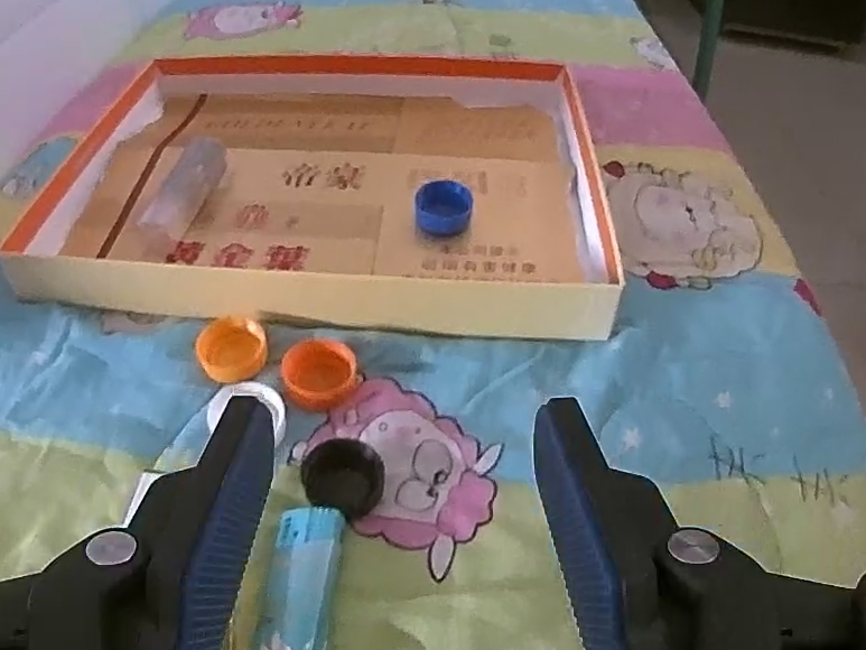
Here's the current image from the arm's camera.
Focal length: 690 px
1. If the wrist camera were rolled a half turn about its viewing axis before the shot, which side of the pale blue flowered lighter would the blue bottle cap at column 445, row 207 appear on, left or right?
left
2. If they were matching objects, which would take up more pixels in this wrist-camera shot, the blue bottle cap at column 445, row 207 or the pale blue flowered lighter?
the pale blue flowered lighter
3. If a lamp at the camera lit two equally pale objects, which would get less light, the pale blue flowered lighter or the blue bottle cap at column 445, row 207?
the blue bottle cap
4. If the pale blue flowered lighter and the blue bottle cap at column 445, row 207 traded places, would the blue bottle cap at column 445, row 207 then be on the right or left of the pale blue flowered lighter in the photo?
left
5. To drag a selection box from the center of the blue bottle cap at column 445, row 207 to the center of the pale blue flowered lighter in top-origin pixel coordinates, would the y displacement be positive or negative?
positive
